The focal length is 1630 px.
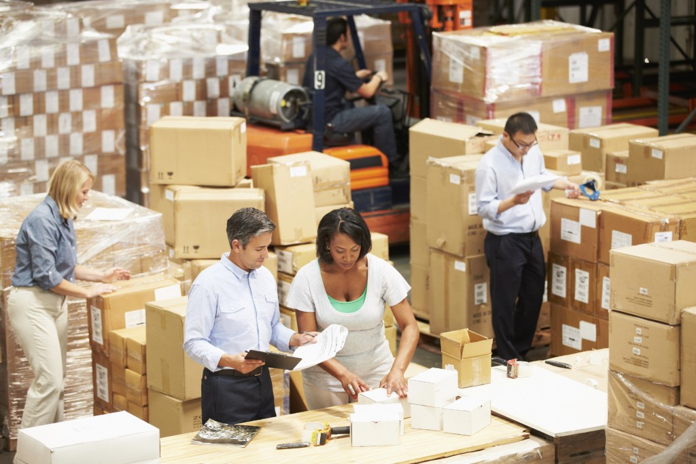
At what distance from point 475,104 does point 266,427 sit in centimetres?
763

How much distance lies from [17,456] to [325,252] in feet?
5.65

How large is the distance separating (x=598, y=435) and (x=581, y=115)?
8.10 meters

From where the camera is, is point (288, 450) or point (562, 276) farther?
point (562, 276)

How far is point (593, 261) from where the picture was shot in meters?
11.0

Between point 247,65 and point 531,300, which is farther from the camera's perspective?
point 247,65

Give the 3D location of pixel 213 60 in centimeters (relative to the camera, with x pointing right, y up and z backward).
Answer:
(-132, 169, -1610)

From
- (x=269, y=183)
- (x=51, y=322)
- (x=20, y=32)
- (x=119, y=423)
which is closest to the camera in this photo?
(x=119, y=423)

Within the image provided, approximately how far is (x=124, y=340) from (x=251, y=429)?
102 inches

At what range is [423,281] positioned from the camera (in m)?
13.1

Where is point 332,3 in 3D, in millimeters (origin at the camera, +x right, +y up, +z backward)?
(-153, 2198, -15678)

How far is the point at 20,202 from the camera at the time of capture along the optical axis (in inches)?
432

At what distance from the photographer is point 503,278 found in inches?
444

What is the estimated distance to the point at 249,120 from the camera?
15226mm

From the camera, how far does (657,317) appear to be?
6665 millimetres

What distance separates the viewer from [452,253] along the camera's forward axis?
39.0ft

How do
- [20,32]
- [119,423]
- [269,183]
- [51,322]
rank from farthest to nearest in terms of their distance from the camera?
[20,32] → [269,183] → [51,322] → [119,423]

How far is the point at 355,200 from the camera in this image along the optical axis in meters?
14.9

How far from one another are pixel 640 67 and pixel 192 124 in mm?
12794

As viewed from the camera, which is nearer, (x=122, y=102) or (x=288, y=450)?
(x=288, y=450)

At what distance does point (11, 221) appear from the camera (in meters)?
10.2

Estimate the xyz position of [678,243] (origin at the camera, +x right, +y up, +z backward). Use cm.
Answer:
(145, -5, -716)

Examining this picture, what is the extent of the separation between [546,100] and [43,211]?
6.71 metres
